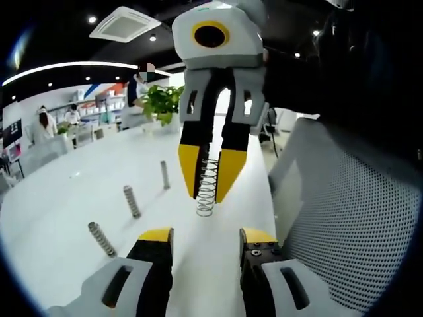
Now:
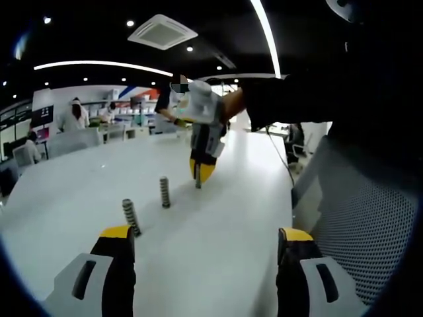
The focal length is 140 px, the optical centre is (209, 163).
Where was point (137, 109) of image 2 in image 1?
[103, 107]
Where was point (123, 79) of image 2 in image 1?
[87, 78]
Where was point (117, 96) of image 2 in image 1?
[83, 96]
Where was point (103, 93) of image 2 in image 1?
[68, 95]
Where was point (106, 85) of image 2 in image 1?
[71, 87]
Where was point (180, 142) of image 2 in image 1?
[147, 136]
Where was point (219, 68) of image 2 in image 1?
hidden
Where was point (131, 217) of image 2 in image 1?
[102, 240]
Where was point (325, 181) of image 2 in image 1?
[305, 167]
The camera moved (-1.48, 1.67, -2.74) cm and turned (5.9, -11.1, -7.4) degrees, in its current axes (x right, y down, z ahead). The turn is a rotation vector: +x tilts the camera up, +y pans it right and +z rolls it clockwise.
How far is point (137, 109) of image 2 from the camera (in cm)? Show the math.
In image 1: (103, 107)
Lens distortion: too large to triangulate
Depth by eye ~ 369.2 cm
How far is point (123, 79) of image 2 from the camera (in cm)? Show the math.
In image 1: (87, 78)
Lens distortion: too large to triangulate
Depth by eye ~ 379.5 cm
